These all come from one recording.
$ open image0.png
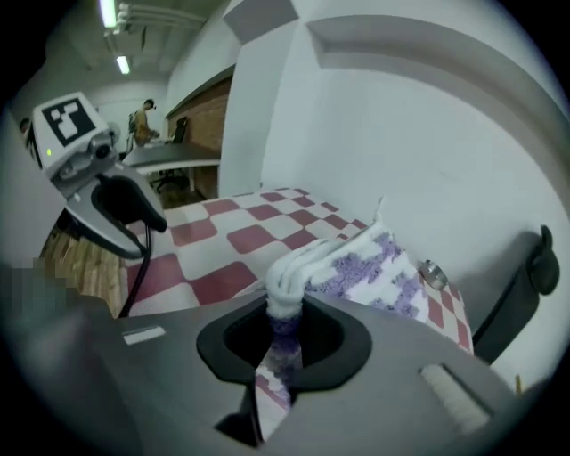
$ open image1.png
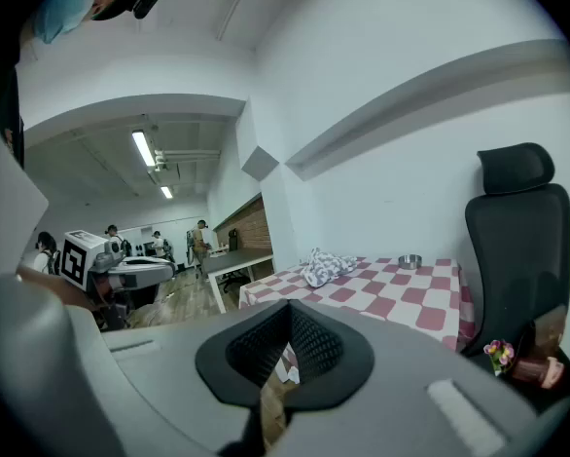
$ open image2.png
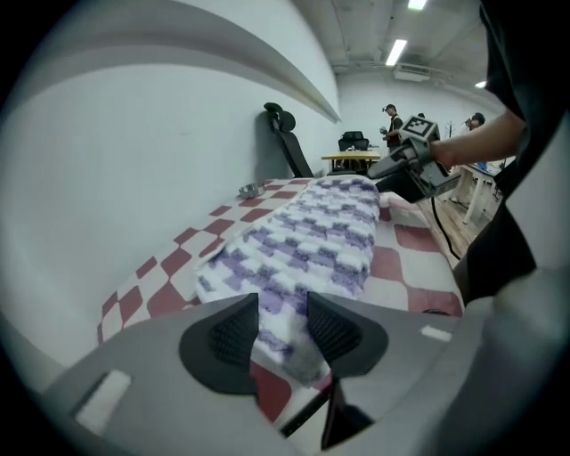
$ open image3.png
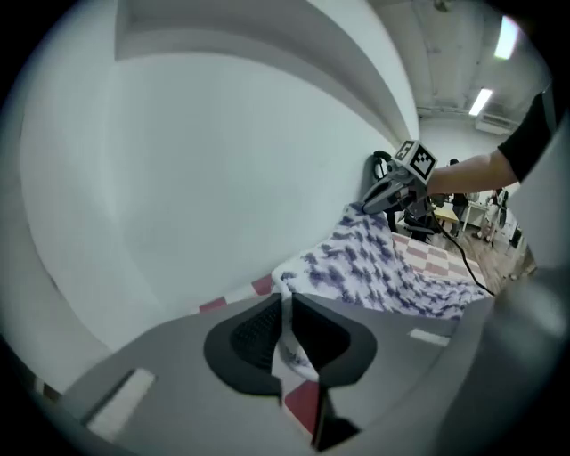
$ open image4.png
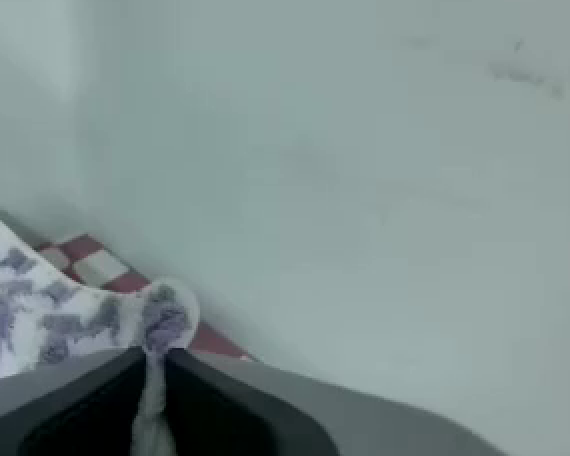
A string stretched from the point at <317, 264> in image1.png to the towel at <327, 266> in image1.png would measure 5.2 cm.
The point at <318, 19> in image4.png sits 20.2 cm from the camera.
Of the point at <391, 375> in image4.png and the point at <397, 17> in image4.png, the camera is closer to the point at <397, 17> in image4.png.
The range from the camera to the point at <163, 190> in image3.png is 20.7 cm.
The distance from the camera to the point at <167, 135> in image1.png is 218.2 cm.
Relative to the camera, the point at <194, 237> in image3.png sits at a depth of 26.5 cm.
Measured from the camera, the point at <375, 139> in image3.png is 70.0 cm away.
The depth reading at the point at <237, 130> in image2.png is 51.6 cm.
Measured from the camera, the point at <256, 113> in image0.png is 44.9 cm away.
